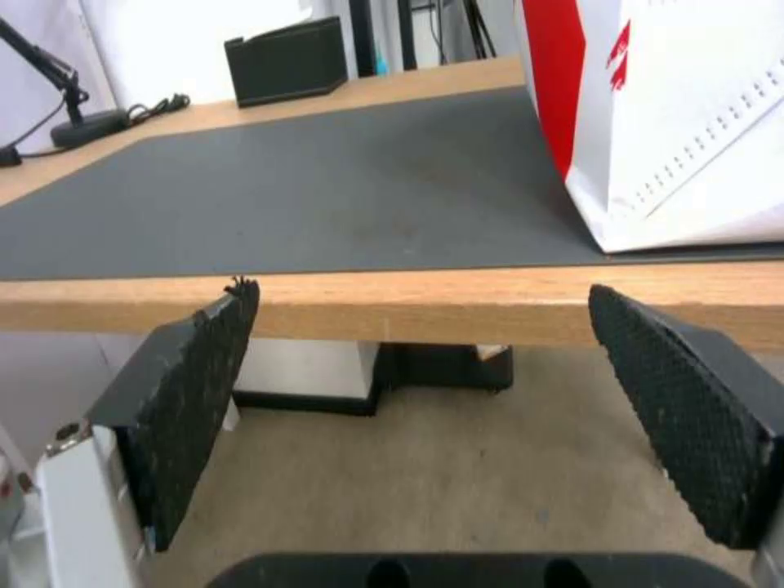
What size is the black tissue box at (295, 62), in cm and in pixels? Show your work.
Physical size: about 21.8 cm
Edges: (232, 76), (343, 52)
Size in pixels = sqrt((343 - 232)^2 + (76 - 52)^2) = 114 px
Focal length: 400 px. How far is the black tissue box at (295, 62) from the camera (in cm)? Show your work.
Distance from the camera = focal length * physical size / size in pixels = 400 * 21.8 / 114 = 76.5 cm
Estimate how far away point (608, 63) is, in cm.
20.9
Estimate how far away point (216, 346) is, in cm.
10.4
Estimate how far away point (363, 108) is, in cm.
61.4
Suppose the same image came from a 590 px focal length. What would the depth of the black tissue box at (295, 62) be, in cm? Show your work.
Distance from the camera = focal length * physical size / size in pixels = 590 * 21.8 / 114 = 112.8 cm
